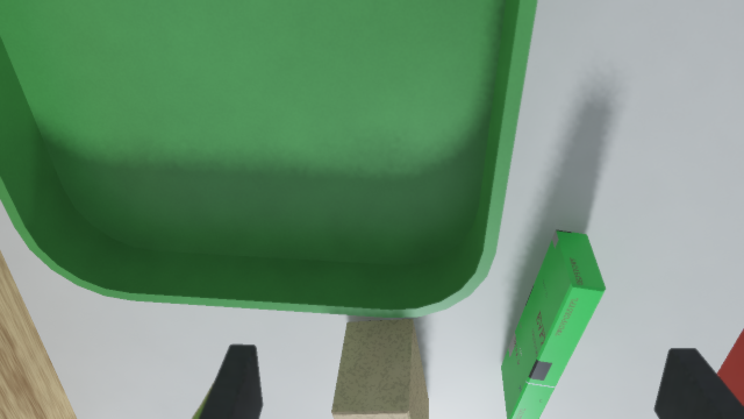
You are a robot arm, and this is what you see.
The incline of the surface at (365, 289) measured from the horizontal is 90°.
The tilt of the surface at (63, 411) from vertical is 0°.
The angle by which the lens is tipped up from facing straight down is 37°.
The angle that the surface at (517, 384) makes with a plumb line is 1°.
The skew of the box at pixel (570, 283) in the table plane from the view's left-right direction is 84°.
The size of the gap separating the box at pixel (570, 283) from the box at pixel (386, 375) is 3.7 cm.
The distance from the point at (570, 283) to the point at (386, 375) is 8.3 cm.
